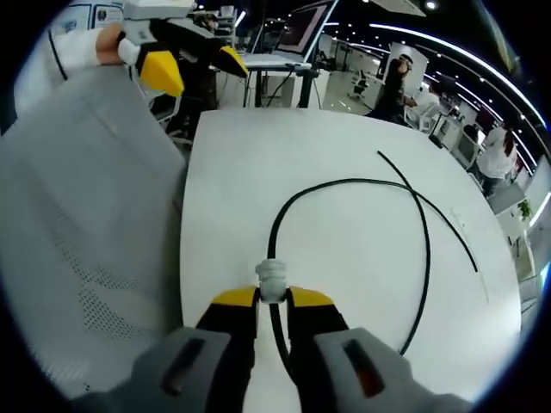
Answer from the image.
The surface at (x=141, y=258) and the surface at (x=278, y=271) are 6.6 inches apart.
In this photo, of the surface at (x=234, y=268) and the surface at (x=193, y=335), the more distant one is the surface at (x=234, y=268).
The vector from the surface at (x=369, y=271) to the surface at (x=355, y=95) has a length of 181.5 inches.
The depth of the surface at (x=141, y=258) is 6.5 inches.
